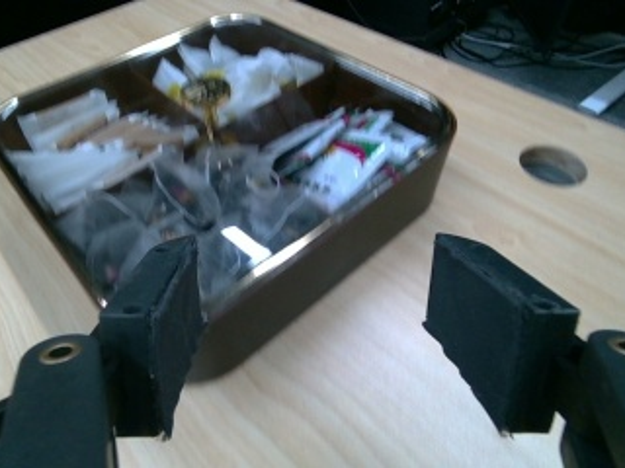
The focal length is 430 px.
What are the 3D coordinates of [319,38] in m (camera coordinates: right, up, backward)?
(0.007, 0.229, -0.495)

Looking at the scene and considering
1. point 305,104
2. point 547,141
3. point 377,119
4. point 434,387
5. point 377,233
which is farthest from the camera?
point 547,141

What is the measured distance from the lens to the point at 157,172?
0.262 metres

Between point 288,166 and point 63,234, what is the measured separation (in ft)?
0.460

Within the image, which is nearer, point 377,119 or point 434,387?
point 434,387

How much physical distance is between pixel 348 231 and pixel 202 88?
0.184 m

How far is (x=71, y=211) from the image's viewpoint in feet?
0.780

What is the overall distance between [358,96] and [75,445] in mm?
335

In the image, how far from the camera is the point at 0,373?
229mm

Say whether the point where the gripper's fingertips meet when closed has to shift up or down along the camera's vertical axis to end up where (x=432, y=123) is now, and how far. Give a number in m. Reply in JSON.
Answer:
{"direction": "up", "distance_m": 0.085}

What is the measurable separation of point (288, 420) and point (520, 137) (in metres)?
0.307

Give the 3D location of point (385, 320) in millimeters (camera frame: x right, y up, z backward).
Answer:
(43, -52, -260)

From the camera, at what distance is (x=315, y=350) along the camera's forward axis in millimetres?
245

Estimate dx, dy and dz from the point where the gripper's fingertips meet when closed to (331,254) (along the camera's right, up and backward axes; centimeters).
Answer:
(1.0, -0.3, -12.6)

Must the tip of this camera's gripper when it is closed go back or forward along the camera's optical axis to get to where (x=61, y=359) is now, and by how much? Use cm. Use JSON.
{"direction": "back", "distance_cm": 5.2}

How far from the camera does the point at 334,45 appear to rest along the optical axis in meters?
0.481

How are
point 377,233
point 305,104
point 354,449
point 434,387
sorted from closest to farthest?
point 354,449
point 434,387
point 377,233
point 305,104

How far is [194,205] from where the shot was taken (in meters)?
0.253

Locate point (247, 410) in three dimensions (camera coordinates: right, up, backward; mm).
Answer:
(-35, -94, -222)

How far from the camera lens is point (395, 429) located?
22.0 centimetres

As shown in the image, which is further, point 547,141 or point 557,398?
point 547,141

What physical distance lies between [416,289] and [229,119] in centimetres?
17.7

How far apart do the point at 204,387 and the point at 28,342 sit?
0.115 metres

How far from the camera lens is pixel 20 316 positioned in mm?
252

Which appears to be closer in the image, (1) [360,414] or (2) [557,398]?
(2) [557,398]

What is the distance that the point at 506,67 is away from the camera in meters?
1.751

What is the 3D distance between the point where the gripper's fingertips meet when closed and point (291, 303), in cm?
13.0
